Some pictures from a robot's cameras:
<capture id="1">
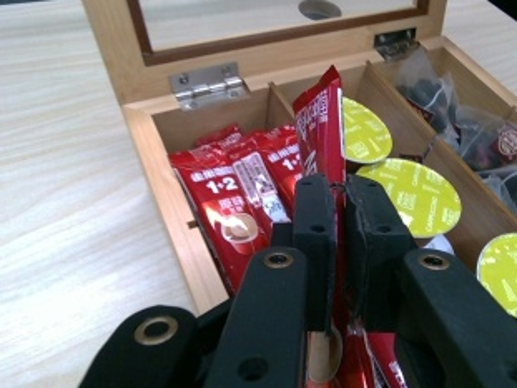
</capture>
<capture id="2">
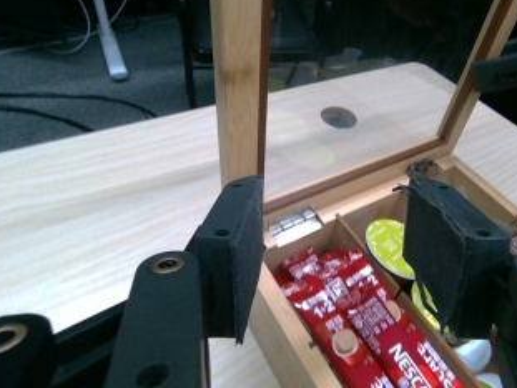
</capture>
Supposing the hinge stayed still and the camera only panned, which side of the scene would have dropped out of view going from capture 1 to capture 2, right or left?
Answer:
Right.
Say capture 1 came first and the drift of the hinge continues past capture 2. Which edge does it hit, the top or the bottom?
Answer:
The bottom.
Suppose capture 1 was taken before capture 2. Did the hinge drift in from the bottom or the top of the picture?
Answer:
The top.
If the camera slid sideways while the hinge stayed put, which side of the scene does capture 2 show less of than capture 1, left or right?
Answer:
Right.
